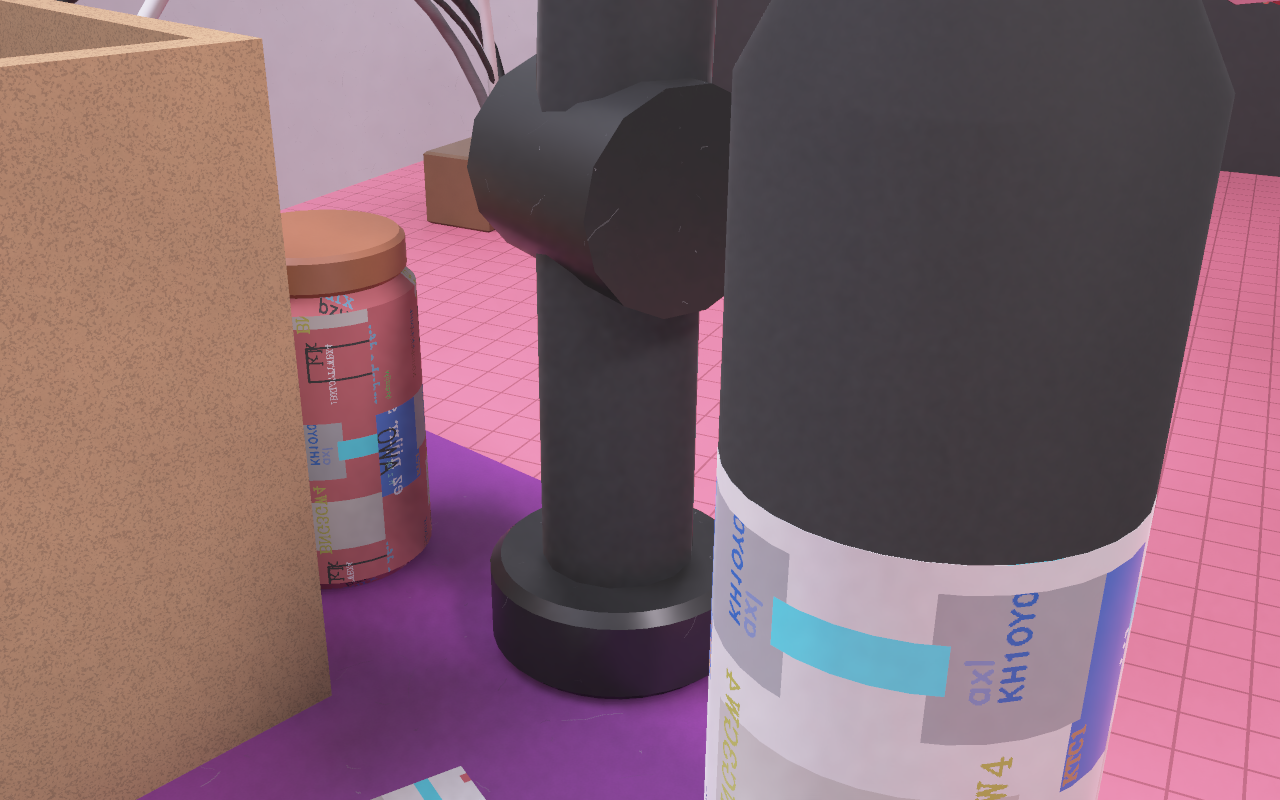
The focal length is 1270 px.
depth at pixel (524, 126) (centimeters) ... 39
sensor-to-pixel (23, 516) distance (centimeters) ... 34
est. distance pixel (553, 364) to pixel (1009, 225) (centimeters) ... 23
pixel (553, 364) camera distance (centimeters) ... 41
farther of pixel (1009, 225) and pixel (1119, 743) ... pixel (1119, 743)
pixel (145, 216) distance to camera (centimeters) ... 34
